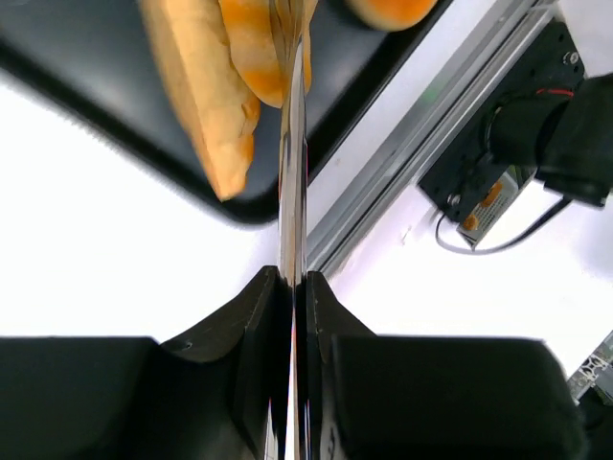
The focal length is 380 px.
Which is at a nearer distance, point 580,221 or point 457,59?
point 457,59

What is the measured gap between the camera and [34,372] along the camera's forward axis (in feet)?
0.106

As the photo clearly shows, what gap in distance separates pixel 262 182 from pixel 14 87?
0.169 m

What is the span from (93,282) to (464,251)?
14.04 inches

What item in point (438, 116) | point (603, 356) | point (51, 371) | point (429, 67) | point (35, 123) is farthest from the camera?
point (603, 356)

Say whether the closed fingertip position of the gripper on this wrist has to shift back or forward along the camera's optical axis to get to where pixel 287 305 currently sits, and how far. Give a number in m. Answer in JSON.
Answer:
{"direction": "back", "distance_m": 0.024}

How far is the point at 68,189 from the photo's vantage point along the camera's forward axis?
10.08 inches

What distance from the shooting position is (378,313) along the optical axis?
395mm

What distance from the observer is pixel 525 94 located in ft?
1.153

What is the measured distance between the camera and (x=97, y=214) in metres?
0.269

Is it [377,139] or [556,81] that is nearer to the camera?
[377,139]

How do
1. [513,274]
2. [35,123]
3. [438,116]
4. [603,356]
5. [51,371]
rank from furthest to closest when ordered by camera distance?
[603,356], [513,274], [438,116], [35,123], [51,371]

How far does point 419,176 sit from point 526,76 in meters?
0.139

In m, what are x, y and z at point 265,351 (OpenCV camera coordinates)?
(-0.012, 0.035, 0.110)

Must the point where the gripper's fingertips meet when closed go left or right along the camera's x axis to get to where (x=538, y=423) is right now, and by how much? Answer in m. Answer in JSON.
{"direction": "right", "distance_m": 0.024}

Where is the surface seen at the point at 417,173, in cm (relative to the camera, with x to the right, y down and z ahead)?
(10.3, -5.6, 35.1)

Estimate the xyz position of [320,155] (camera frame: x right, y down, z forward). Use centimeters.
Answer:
(1.1, -6.1, 29.7)

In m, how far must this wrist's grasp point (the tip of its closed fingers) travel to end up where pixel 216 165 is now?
0.081

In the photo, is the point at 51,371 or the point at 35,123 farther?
the point at 35,123

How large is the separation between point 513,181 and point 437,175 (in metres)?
0.105

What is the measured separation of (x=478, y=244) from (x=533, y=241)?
8.5 centimetres

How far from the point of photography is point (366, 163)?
33.5cm

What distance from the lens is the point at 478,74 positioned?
347mm

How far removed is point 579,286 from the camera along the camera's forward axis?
0.520 metres

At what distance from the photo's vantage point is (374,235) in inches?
14.02

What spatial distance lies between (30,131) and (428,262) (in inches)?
13.97

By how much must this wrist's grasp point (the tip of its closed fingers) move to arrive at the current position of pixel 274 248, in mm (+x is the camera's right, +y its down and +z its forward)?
(-22, -3, 182)
